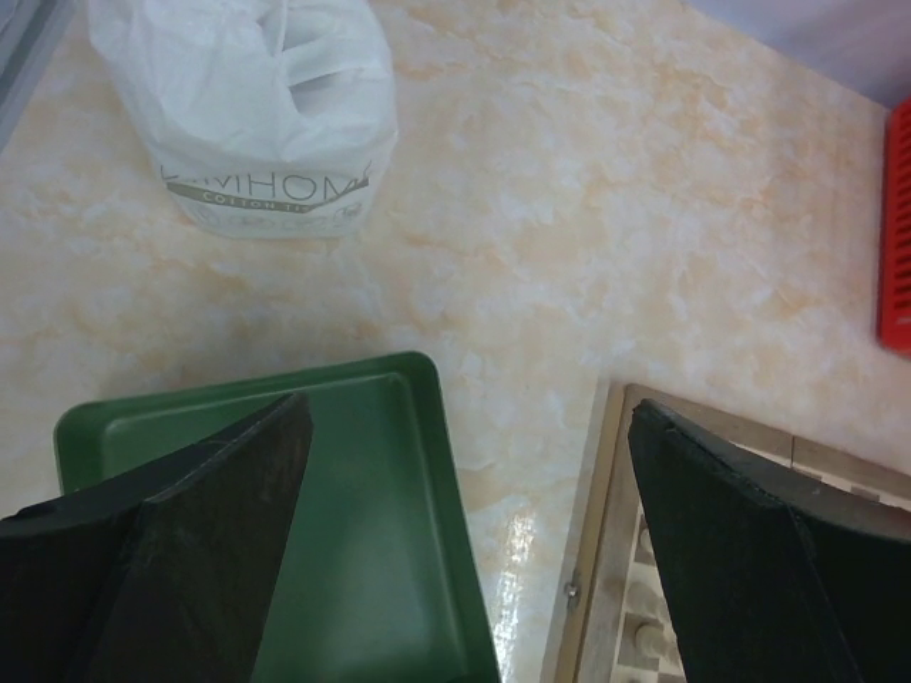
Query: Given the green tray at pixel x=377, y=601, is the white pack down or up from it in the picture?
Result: up
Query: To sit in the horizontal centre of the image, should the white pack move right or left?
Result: right
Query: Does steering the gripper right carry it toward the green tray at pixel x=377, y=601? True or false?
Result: false
